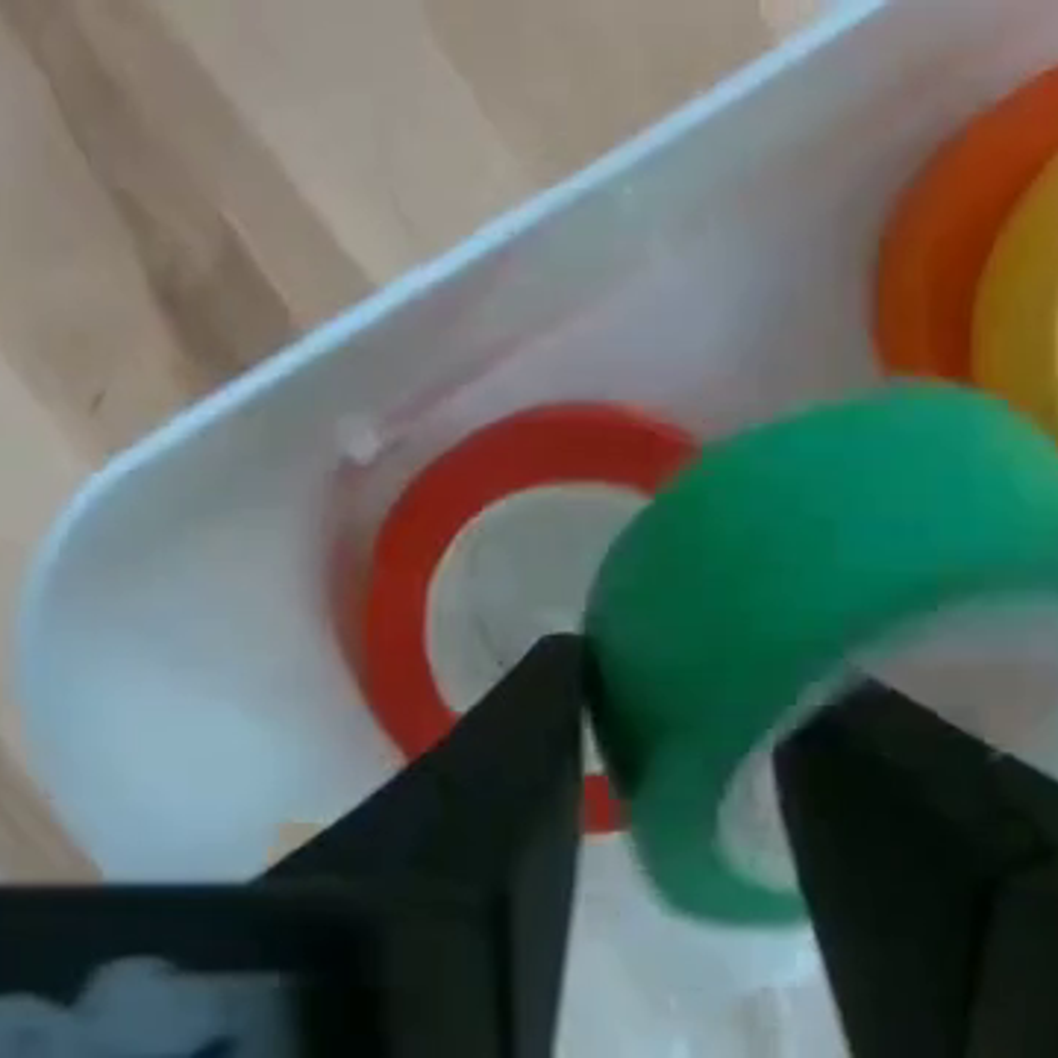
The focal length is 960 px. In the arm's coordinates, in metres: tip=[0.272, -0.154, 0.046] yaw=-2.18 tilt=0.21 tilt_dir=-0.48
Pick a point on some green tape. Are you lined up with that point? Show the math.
Green tape: pixel (859, 636)
Spot straight below the gripper: (696, 692)
Gap right in the picture ≈ 0.011 m
Gap up in the picture ≈ 0.015 m
Picture right, in the arm's axes = (cos(yaw), sin(yaw)) = (cos(-2.18), sin(-2.18)) = (-0.572, -0.820)
Picture up, in the arm's axes = (-sin(yaw), cos(yaw)) = (0.820, -0.572)
Move = gap right * picture right + gap up * picture up = 0.011 * (-0.572, -0.820) + 0.015 * (0.820, -0.572) = (0.006, -0.018) m
Goal = tip + move = (0.272, -0.154) + (0.006, -0.018) = (0.278, -0.172) m
Length of the move = sqrt(0.006^2 + (-0.018)^2) = 0.019 m
Lined up (within 0.02 m)? 0.019 < 0.02, so yes
